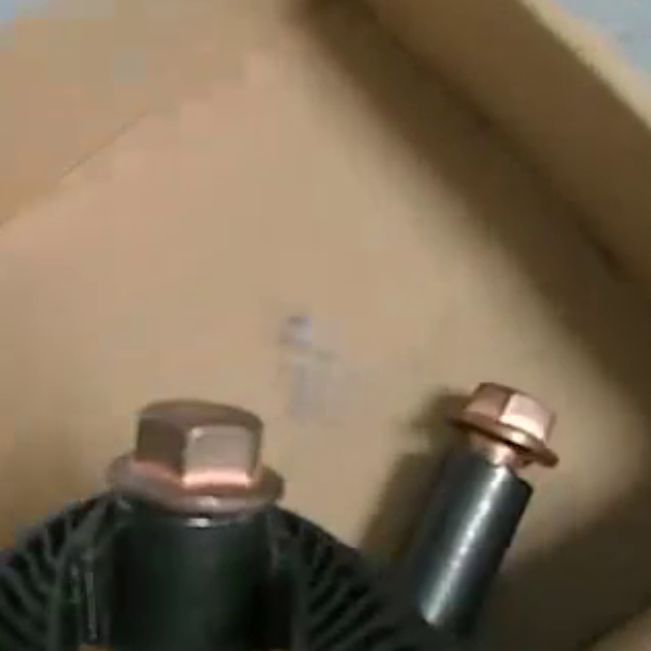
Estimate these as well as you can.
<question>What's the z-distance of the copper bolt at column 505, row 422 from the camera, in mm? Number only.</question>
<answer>163</answer>
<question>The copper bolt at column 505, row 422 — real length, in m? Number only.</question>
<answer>0.019</answer>
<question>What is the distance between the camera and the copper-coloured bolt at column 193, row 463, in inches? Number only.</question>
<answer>4.5</answer>
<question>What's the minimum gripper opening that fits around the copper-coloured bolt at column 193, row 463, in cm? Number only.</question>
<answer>1.9</answer>
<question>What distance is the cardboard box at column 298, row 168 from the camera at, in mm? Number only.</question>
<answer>217</answer>
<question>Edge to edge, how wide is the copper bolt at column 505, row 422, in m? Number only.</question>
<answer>0.013</answer>
